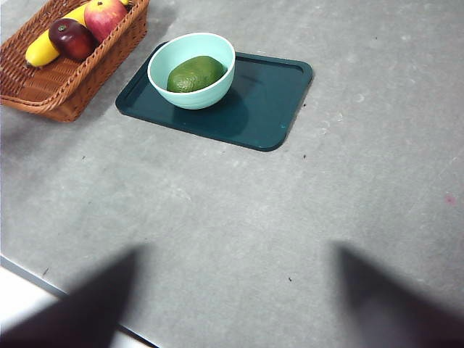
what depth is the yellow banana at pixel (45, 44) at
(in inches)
Roughly 20.7 inches.

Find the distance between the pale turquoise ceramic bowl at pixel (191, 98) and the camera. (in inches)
16.2 inches from the camera.

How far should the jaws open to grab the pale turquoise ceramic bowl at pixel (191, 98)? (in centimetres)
11.6 centimetres

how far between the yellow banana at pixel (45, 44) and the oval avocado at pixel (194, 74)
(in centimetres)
Close to 27.6 centimetres.

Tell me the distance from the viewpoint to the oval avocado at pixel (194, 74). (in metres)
0.437 metres.

